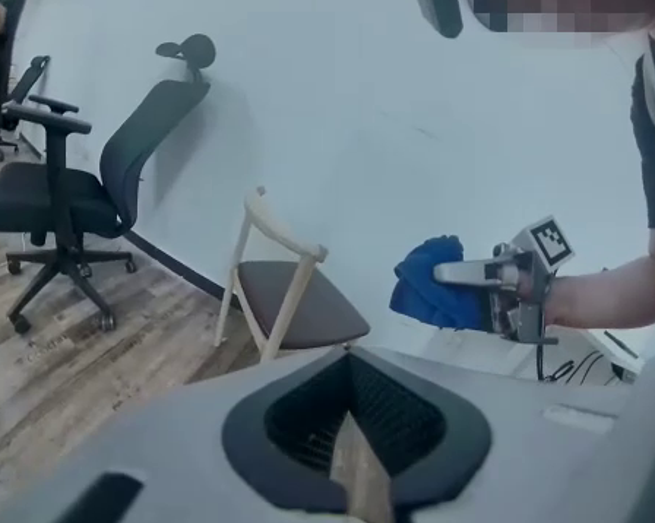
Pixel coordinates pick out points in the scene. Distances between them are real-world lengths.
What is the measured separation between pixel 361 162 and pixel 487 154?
49.7 cm

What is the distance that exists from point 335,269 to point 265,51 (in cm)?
97.5

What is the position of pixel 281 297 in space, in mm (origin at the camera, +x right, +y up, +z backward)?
(-137, -107, -649)

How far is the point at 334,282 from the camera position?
3.131 ft

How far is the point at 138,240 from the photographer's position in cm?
107.2

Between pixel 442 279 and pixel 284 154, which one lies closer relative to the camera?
pixel 442 279

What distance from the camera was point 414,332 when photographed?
0.97m

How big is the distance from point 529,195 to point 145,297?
5.718ft

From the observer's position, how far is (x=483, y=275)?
0.765 feet

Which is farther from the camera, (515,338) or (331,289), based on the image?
(331,289)

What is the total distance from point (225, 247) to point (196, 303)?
0.32 metres

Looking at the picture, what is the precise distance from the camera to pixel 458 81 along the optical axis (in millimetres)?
588

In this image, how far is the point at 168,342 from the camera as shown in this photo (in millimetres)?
763

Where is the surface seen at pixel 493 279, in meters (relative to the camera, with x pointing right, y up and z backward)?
(0.201, -0.026, -0.229)

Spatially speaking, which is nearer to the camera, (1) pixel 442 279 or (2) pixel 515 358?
(1) pixel 442 279

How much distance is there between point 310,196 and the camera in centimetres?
84.4

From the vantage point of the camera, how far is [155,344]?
2.385 ft

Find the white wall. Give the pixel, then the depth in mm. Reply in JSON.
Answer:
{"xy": [363, 75], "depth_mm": 649}

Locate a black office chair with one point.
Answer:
(85, 187)
